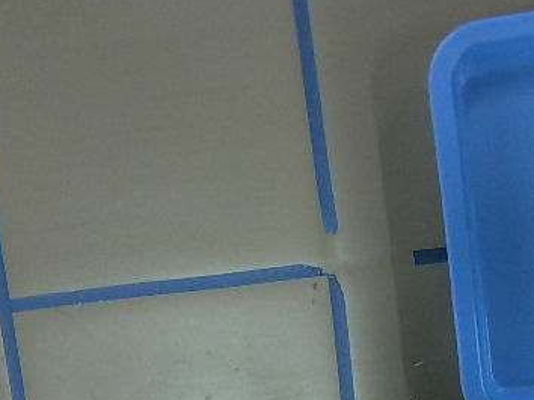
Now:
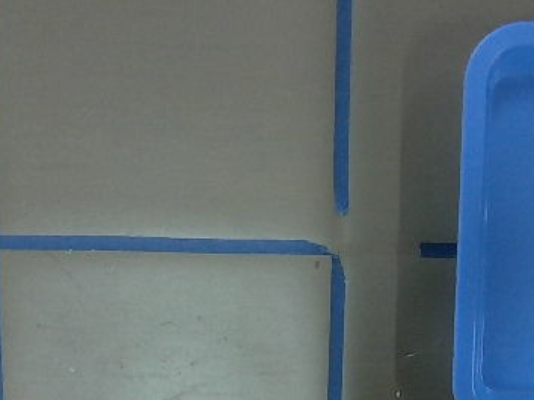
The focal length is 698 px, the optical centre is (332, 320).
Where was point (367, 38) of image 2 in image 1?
[332, 61]
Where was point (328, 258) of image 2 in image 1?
[324, 279]
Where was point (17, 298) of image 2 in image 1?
[35, 354]
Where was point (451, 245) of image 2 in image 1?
[442, 249]
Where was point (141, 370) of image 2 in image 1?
out of view
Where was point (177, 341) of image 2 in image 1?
[189, 378]
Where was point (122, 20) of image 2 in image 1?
[100, 79]
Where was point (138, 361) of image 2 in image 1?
out of view
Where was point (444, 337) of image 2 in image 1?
[449, 341]
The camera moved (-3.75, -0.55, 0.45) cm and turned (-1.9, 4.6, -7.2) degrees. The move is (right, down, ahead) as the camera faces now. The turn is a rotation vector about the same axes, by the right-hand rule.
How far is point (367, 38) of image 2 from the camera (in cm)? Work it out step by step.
Same point in image 1: (332, 61)
Lens distortion: small
Without the rotation = (332, 61) rotated by (1.9, -4.6, 7.2) degrees = (310, 33)
Parallax in x = 310 − 367 = -57 px
Pixels from centre = 310 − 332 = -22 px
Depth = (focal length × move right − pixels from centre × move ahead) / parallax = (698 × (-3.75) − (-22) × 0.45) / (-57) = (-2617.5 − (-9.9)) / (-57) = -2607.6 / (-57) = 45.7 cm
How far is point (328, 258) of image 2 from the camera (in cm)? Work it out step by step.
Same point in image 1: (324, 279)
Lens distortion: small
Without the rotation = (324, 279) rotated by (1.9, -4.6, 7.2) degrees = (275, 251)
Parallax in x = 275 − 328 = -53 px
Pixels from centre = 275 − 332 = -57 px
Depth = (focal length × move right − pixels from centre × move ahead) / parallax = (698 × (-3.75) − (-57) × 0.45) / (-53) = (-2617.5 − (-25.65)) / (-53) = -2591.85 / (-53) = 48.9 cm
